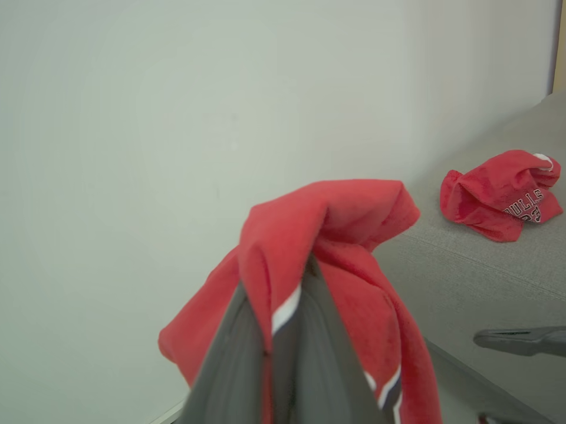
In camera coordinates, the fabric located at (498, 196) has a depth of 16.5 inches.
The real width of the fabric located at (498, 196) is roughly 7.3 inches.
